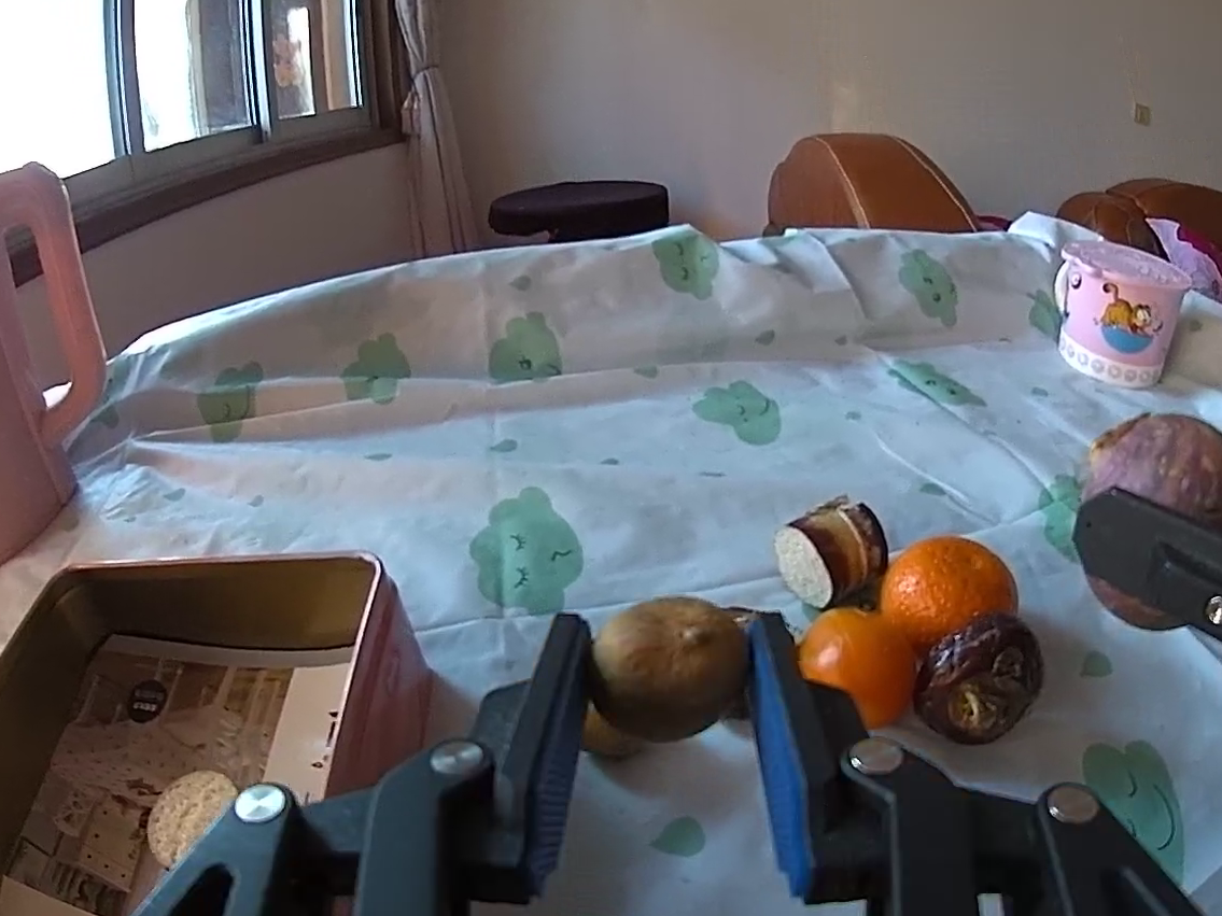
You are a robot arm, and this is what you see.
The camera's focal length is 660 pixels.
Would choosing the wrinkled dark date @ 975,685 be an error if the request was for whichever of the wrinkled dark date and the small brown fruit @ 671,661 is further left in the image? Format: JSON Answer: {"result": "yes"}
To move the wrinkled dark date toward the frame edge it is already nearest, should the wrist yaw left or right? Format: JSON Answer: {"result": "left"}
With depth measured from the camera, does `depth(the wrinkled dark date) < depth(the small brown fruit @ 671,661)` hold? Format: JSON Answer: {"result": "no"}
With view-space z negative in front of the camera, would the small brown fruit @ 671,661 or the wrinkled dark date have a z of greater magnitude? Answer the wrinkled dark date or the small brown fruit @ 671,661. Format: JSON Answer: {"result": "the wrinkled dark date"}
